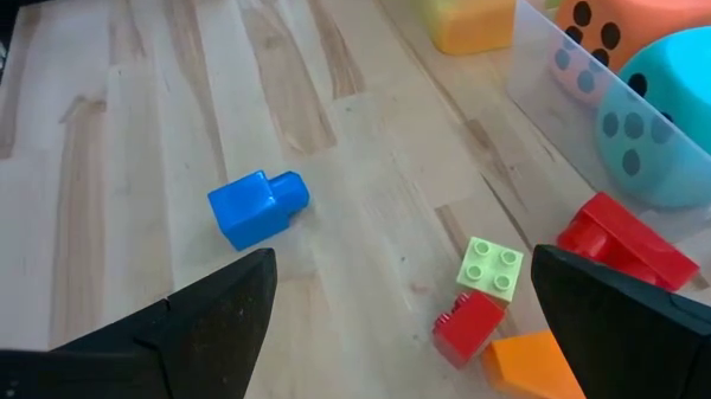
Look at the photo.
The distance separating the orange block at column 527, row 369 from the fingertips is 11 cm.
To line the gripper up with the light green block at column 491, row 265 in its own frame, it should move 5 cm to the right and 6 cm down.
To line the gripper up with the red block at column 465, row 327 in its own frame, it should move 3 cm to the right and 7 cm down.
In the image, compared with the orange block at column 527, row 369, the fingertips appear higher.
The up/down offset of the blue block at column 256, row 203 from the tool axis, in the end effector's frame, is 3 cm down.
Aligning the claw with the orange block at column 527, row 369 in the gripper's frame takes 6 cm to the right and 8 cm down.
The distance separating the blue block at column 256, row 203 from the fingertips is 16 cm.
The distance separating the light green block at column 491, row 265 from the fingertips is 13 cm.
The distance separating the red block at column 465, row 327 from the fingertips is 10 cm.
